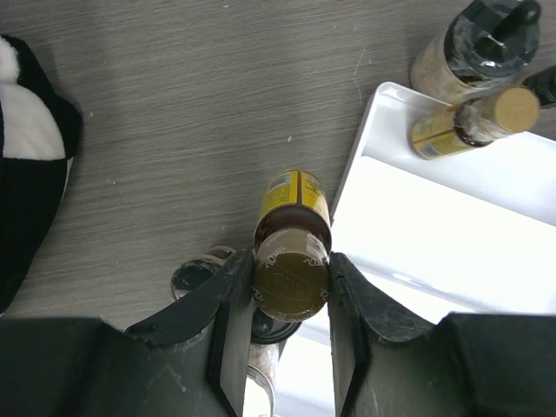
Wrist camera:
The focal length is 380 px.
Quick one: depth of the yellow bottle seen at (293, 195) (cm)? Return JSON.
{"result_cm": 19.4}
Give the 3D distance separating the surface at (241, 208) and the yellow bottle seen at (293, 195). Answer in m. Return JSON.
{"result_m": 0.200}
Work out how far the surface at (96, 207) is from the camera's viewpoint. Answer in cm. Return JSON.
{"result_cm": 39.5}
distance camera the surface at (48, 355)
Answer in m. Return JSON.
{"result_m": 0.034}
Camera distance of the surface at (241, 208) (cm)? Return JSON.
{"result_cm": 38.9}
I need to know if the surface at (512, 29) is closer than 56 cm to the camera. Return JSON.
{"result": true}
